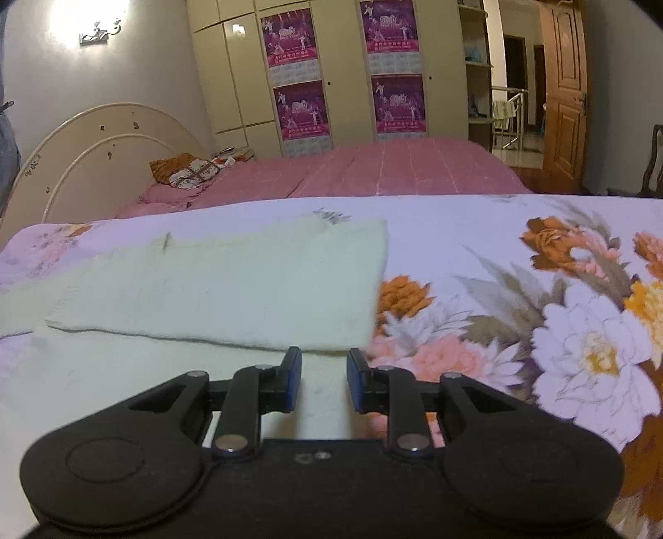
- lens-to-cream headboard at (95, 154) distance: 1.15 m.
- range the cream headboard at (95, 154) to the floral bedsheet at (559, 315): 1.81 m.
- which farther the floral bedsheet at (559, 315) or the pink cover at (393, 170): The pink cover.
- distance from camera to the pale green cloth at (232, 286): 0.27 m.
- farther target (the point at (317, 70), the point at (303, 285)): The point at (317, 70).
